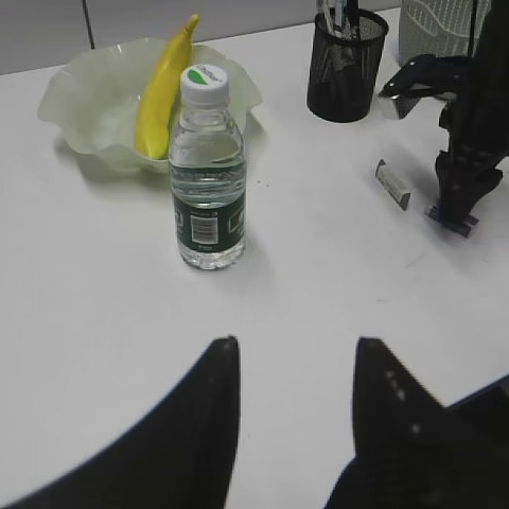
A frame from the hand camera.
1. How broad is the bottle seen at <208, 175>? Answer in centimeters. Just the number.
5.6
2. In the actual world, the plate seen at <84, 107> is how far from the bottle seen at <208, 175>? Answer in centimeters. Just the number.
25.5
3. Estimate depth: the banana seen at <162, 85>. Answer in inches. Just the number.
21.8
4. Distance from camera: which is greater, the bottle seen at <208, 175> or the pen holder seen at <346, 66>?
pen holder
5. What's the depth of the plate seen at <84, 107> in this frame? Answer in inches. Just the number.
21.8
